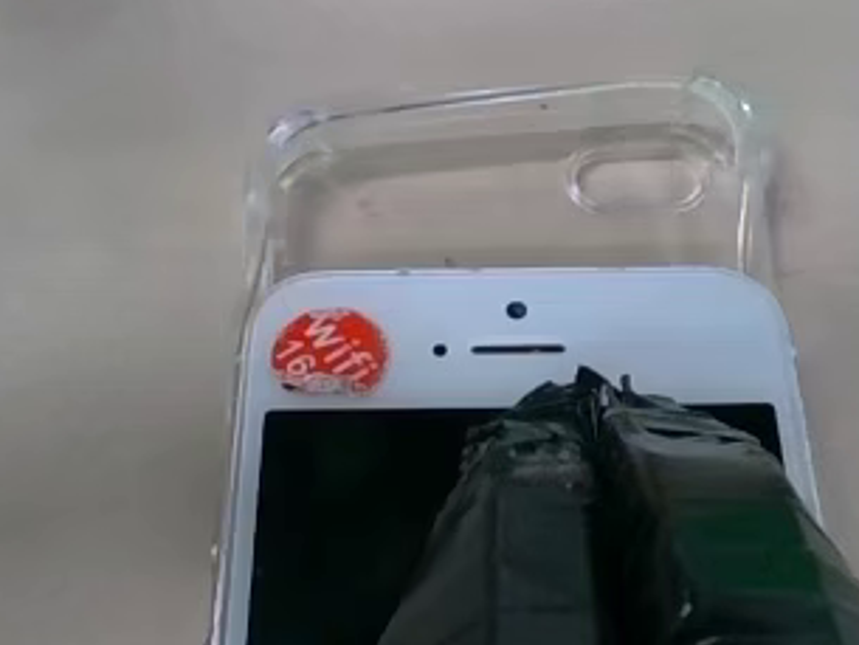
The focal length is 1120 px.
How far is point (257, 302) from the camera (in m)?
0.111
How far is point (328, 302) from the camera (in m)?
0.111
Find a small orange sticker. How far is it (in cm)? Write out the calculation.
Position in the image: (328, 353)
Edge pixels: (271, 353), (390, 353)
Apparent span = 390 - 271 = 119 px
True span ~ 1.2 cm
Depth = focal length * true span / apparent span = 1120 * 1.2 / 119 = 11.3 cm
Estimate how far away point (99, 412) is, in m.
0.114
